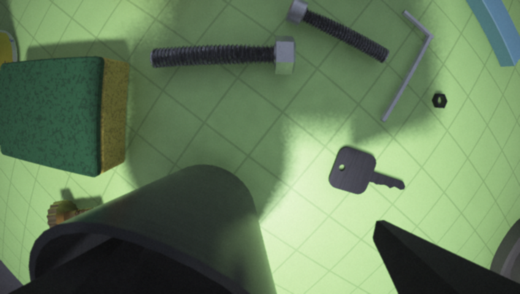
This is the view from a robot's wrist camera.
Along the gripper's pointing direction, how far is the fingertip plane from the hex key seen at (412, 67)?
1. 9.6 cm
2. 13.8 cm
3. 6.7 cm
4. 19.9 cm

3

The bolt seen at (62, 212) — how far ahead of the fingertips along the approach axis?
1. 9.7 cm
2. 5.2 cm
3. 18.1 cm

2

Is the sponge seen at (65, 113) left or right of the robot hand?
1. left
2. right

1

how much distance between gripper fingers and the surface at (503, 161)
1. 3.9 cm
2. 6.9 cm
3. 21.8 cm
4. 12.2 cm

3

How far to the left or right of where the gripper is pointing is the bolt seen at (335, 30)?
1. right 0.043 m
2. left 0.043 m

1

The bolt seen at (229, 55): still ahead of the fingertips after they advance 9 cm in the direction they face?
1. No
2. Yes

1

